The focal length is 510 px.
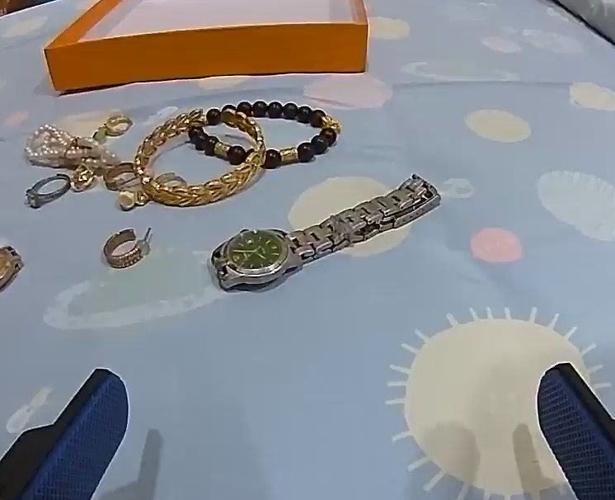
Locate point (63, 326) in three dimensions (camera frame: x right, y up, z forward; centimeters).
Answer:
(-8.7, -2.7, 16.5)

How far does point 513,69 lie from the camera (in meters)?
0.296

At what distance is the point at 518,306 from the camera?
161 millimetres

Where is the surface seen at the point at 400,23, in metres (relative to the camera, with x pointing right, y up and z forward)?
(0.070, 0.173, 0.360)

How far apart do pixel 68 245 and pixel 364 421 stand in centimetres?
13.8

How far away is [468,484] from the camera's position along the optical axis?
0.121m

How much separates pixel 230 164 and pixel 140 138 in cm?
5.8

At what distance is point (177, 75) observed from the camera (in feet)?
0.962

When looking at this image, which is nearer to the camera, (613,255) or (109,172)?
(613,255)

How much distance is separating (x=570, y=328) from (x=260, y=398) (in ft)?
0.337

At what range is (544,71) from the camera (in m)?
0.297

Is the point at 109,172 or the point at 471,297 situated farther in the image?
the point at 109,172

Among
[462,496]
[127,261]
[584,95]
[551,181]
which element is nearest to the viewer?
[462,496]

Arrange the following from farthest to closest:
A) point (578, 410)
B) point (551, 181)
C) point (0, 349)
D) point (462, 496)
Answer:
point (551, 181) > point (0, 349) > point (462, 496) > point (578, 410)

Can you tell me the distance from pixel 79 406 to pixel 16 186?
181 millimetres

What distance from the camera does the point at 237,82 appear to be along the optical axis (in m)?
0.288

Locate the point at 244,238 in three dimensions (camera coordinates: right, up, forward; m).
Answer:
(-0.023, 0.004, 0.183)

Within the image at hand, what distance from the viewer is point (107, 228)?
201 mm

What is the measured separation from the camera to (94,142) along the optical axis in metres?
0.228

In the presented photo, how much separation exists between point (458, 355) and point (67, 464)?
11.4cm

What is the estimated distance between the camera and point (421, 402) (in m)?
0.140

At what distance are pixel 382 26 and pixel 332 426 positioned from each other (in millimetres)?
308
